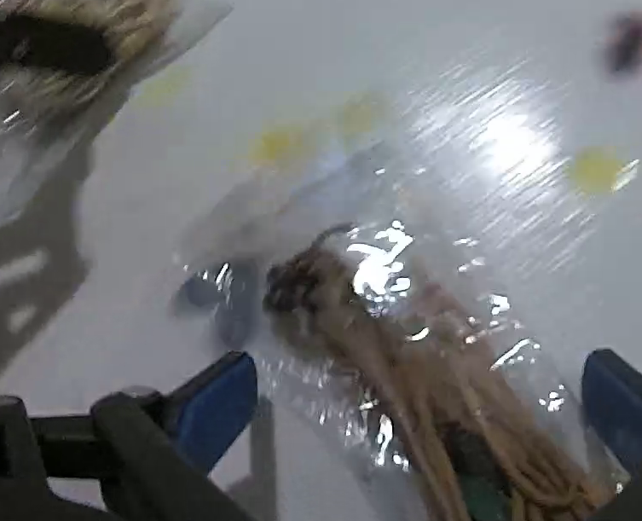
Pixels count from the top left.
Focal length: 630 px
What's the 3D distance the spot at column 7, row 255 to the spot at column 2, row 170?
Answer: Around 3.7 centimetres.
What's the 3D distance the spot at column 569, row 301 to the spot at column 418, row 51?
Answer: Around 9.3 centimetres.
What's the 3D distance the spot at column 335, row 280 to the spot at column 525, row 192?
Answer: Around 6.0 centimetres.
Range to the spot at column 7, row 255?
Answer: The spot at column 7, row 255 sits about 22.1 centimetres away.
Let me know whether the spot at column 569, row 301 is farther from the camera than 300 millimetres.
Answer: no
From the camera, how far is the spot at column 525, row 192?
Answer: Roughly 17.4 centimetres from the viewpoint.
